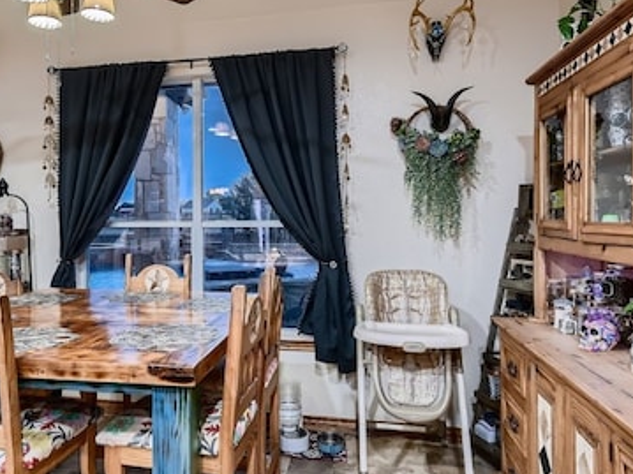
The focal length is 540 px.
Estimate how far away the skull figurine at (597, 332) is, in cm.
210.2
